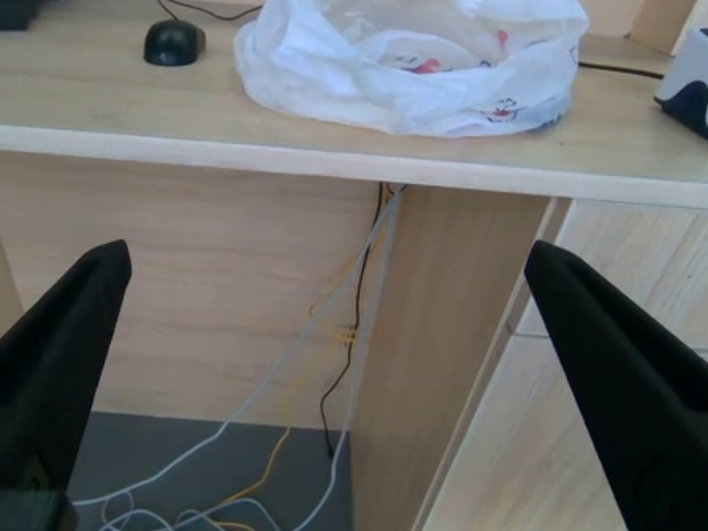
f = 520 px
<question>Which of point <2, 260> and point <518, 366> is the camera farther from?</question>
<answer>point <2, 260></answer>
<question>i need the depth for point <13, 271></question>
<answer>103.4 cm</answer>
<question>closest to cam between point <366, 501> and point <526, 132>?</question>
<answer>point <526, 132></answer>
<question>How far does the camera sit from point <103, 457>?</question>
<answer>120.4 cm</answer>
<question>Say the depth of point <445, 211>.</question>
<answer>69.4 cm</answer>
